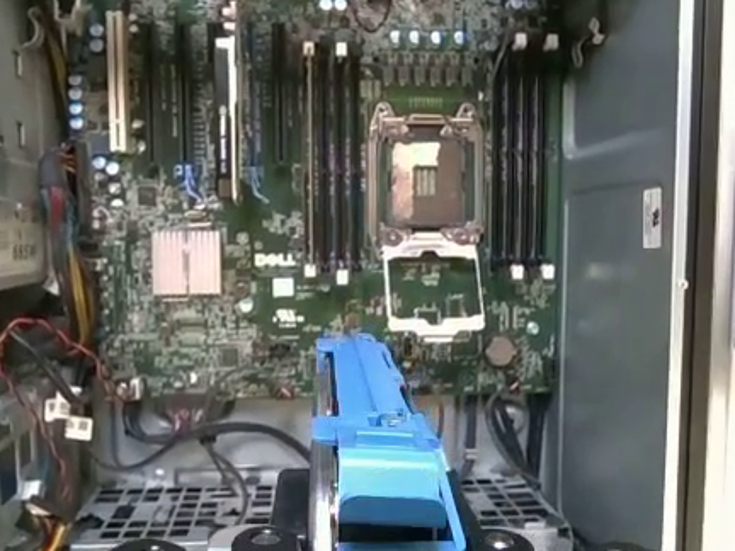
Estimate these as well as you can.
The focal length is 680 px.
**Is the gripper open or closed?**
The blue gripper looks closed, with no clear gap between its fingers.

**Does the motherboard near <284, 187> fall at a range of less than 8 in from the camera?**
no

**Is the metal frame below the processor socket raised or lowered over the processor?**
The frame is swung open away from the socket, leaving the processor uncovered.

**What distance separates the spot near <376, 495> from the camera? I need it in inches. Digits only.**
4.2

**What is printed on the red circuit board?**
The circuit board is green, not red, and it has the word DELL printed on it.

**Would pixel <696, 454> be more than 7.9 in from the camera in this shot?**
yes

